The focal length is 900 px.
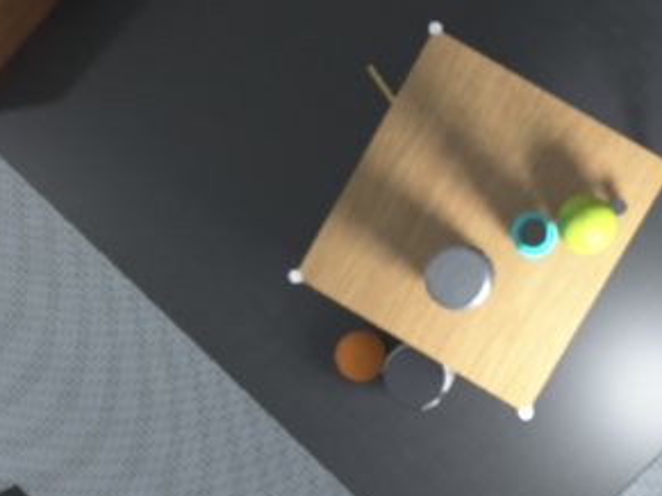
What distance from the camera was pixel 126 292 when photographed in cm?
232.0

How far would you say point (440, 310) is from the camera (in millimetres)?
1014

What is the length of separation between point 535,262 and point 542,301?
1.74 inches

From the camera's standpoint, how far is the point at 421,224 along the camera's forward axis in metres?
1.018

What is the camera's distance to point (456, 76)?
1.009 meters

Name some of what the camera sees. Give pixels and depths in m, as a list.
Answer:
- can (458, 276): 0.888 m
- jar (415, 378): 1.121 m

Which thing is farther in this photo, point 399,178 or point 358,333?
point 358,333

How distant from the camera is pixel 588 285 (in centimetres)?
97.7

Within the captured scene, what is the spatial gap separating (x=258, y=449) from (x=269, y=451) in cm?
2.9

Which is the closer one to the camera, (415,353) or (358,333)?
(415,353)

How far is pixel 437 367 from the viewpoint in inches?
43.87

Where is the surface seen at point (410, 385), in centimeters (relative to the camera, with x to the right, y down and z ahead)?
(9.9, 17.2, 112.2)

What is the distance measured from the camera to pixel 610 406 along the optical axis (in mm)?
1179

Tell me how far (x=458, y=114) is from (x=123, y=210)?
543 mm

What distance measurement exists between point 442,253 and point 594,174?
0.715 ft

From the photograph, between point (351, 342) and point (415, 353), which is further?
point (351, 342)

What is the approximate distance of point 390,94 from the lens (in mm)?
1235

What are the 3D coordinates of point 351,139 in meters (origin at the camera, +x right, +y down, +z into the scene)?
(0.029, -0.148, 1.255)
